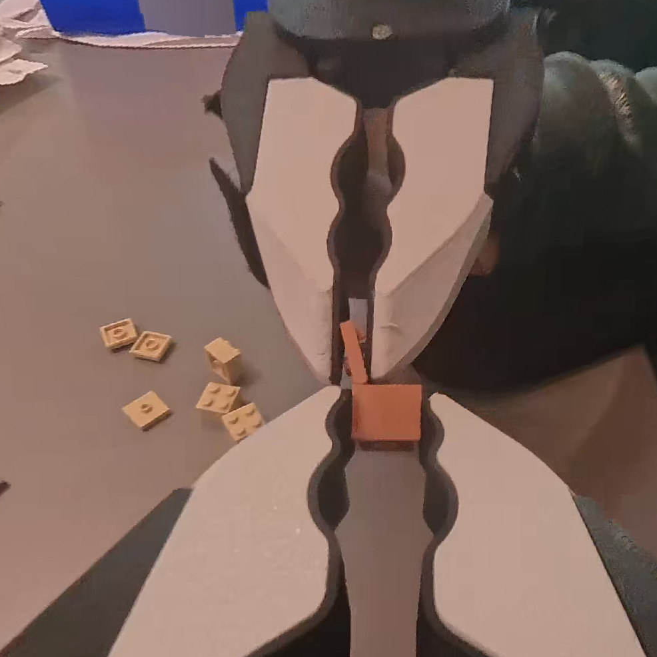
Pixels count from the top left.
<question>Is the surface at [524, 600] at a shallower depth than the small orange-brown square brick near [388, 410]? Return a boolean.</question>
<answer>true</answer>
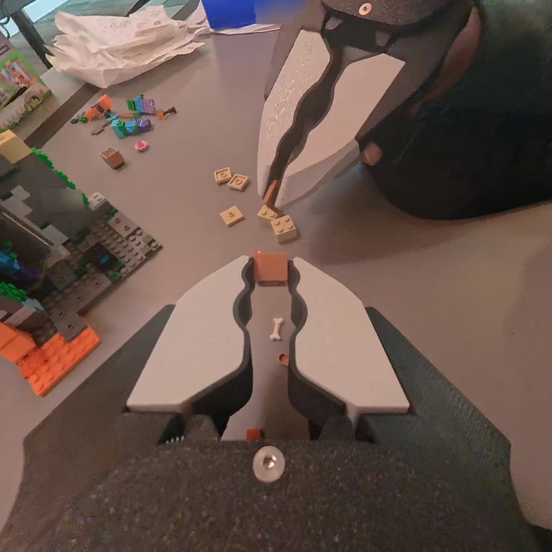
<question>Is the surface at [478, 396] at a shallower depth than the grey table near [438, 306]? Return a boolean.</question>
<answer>true</answer>
